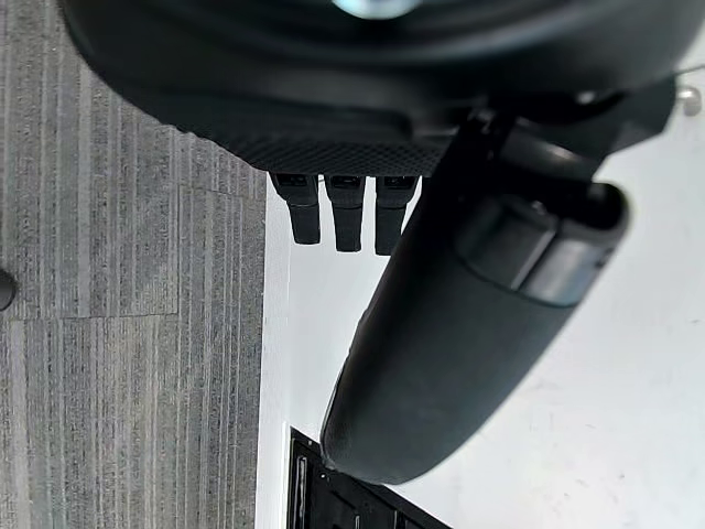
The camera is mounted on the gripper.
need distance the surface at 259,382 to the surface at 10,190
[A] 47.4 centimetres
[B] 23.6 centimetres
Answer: A
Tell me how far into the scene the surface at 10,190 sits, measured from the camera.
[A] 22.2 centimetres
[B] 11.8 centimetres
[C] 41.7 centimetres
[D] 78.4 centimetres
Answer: C
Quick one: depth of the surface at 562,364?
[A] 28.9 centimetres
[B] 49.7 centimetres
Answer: A
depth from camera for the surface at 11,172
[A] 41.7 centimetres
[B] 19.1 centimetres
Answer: A
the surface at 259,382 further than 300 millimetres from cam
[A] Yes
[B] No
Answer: A
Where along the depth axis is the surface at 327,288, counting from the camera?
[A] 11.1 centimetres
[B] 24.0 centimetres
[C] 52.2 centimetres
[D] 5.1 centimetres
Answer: C
